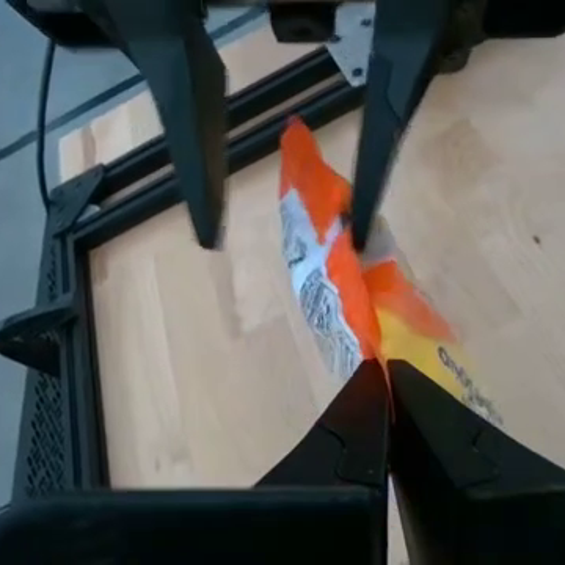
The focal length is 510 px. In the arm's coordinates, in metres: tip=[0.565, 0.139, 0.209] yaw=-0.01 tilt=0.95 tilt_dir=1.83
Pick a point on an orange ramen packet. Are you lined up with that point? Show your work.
Orange ramen packet: pixel (375, 320)
Going straight down, the gripper lands at: (484, 507)
Gap right in the image ≈ -0.001 m
Gap up in the image ≈ 0.017 m
Image right, in the arm's axes = (cos(yaw), sin(yaw)) = (cos(-0.01), sin(-0.01)) = (1.000, -0.010)
Image up, in the arm's axes = (-sin(yaw), cos(yaw)) = (0.010, 1.000)
Move = gap right × image right + gap up × image up = -0.001 × (1.000, -0.010) + 0.017 × (0.010, 1.000) = (-0.001, 0.017) m
Goal = tip + move = (0.565, 0.139) + (-0.001, 0.017) = (0.564, 0.156) m
Length of the move = √((-0.001)² + 0.017²) = 0.017 m
Lined up (within 0.02 m)? 0.017 < 0.02, so yes
